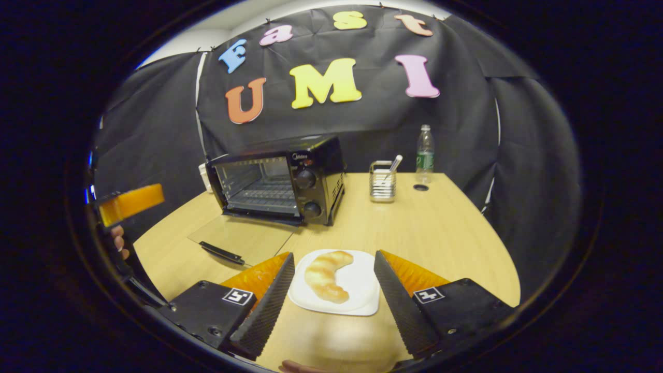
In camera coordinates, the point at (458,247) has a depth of 0.237 m.
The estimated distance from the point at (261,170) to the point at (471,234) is 0.691 m.
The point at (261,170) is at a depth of 0.592 m.
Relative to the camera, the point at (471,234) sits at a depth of 0.257 m.
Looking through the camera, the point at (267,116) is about 0.806 m away.
